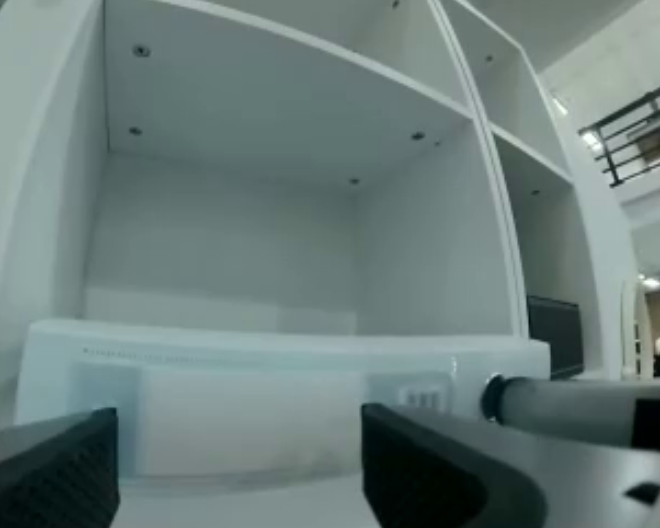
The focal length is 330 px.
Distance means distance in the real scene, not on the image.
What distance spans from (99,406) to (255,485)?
5.7 cm

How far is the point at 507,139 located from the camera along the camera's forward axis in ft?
1.340

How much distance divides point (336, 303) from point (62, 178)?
39.8 cm

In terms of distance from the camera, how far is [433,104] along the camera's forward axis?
1.121 ft

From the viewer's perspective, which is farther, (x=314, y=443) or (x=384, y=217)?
(x=384, y=217)

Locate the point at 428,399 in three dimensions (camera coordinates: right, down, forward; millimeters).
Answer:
(42, 55, 134)

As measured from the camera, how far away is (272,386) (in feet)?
0.341

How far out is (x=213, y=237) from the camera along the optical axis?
16.47 inches

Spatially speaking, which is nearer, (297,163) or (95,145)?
(95,145)

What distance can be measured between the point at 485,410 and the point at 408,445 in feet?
0.319

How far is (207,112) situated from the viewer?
12.74 inches

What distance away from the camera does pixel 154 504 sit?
0.314 metres

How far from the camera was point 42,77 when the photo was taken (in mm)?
121

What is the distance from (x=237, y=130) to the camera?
0.361m

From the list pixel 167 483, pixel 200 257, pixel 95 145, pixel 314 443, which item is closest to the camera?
pixel 167 483

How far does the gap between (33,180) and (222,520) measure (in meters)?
0.444

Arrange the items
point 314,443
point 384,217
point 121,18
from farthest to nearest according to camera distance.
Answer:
point 384,217
point 121,18
point 314,443

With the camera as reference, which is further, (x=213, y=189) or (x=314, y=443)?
(x=213, y=189)

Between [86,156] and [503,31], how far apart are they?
76.4cm

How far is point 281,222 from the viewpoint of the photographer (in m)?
0.480

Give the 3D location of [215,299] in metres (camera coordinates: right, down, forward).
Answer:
(-0.144, 0.047, 0.404)

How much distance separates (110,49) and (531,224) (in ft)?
2.192

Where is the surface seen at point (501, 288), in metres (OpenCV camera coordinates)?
(0.171, 0.025, 0.330)
